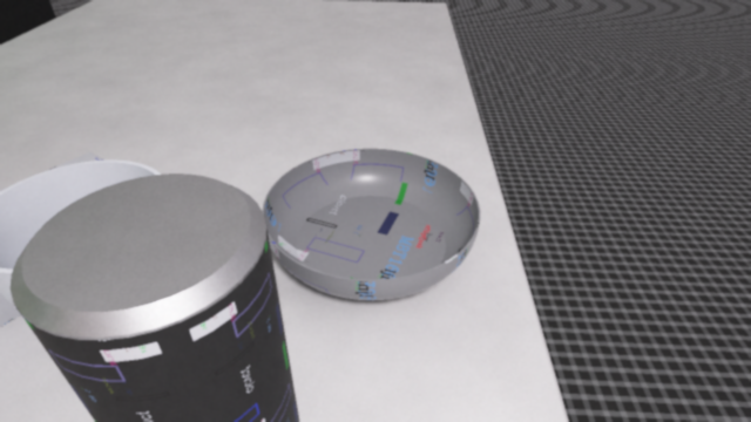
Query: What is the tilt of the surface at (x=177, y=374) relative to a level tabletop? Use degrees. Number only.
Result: 90
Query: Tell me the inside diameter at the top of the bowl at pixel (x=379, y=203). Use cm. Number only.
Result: 13.0
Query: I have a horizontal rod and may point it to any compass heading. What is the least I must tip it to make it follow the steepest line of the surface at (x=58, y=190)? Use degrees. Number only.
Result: 84
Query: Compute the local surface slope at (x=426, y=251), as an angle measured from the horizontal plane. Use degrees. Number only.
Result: 0
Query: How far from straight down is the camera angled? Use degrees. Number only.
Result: 52
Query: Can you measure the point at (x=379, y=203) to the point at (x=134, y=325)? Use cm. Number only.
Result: 23.8
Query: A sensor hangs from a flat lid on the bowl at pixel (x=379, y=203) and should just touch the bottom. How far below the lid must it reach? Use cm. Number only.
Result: 3.0
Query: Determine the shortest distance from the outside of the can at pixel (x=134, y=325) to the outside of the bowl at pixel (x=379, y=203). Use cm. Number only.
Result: 4.6
